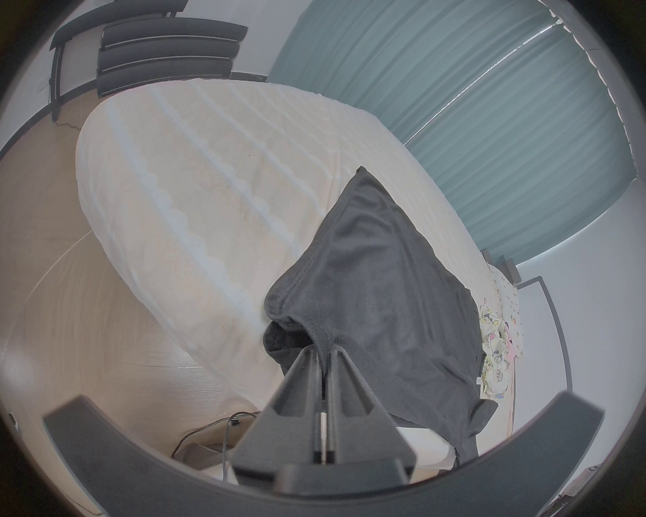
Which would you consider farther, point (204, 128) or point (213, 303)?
point (204, 128)

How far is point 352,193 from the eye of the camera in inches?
10.55

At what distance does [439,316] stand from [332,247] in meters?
0.24

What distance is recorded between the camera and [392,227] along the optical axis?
27.9 centimetres

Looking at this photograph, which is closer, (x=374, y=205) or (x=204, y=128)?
(x=204, y=128)

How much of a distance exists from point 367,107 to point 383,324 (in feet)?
5.89

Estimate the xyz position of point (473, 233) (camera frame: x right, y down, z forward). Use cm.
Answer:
(150.9, -24.9, 139.8)

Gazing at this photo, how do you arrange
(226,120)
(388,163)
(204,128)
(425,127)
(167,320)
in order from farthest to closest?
(425,127) → (388,163) → (226,120) → (204,128) → (167,320)

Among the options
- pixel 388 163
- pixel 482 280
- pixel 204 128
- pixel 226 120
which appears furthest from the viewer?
pixel 482 280

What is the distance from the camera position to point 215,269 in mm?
127

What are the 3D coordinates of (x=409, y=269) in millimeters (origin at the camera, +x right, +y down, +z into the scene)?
(138, 17, 260)

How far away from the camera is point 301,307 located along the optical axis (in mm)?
137

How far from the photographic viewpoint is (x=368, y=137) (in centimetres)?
56.0

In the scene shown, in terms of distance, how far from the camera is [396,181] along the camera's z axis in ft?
1.55

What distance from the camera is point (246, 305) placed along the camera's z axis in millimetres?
132

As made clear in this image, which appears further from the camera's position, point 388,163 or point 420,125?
point 420,125

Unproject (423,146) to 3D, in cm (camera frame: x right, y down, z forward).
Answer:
(85.5, -95.2, 119.9)

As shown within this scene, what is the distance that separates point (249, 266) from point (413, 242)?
11.41 inches

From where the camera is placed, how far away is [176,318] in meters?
0.11

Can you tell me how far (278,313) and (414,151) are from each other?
170.5 centimetres

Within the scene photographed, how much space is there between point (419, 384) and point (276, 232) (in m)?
0.25

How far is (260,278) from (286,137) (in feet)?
0.83

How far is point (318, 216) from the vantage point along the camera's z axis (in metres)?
0.21
